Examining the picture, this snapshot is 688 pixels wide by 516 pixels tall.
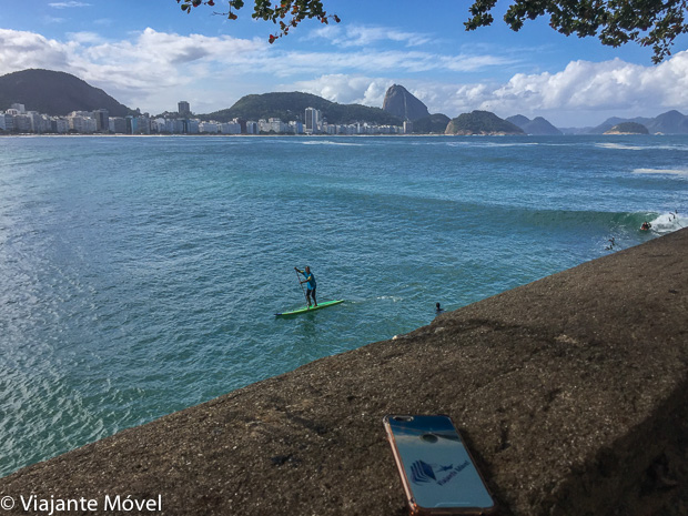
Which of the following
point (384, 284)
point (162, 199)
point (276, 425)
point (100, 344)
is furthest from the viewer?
point (162, 199)

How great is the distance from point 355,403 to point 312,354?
789 cm

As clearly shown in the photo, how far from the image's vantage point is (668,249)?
17734 millimetres

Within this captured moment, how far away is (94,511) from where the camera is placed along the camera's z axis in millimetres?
5887

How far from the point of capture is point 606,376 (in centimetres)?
803

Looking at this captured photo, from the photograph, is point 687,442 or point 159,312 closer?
point 687,442

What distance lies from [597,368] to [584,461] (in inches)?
109

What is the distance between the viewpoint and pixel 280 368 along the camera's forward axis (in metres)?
14.9

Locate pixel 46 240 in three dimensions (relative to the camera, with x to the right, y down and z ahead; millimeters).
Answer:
(-21225, -1265, 29906)

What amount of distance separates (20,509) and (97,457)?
130cm

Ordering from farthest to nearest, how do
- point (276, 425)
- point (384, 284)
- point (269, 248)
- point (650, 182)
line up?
1. point (650, 182)
2. point (269, 248)
3. point (384, 284)
4. point (276, 425)

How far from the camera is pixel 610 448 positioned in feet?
20.7

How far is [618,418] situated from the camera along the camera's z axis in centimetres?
686

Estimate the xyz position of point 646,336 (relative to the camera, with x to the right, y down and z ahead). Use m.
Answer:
(6.81, 1.77, 9.45)

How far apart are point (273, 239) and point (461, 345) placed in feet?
75.5

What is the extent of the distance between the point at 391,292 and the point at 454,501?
15697mm

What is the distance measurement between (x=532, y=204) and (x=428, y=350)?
125 ft

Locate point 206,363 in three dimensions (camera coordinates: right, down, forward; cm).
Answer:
(-494, 380, 1514)

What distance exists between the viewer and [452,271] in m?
24.1

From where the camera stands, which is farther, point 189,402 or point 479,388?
point 189,402

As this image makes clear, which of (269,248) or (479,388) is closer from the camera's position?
(479,388)

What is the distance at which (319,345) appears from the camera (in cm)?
1639

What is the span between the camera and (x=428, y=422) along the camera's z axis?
6961mm
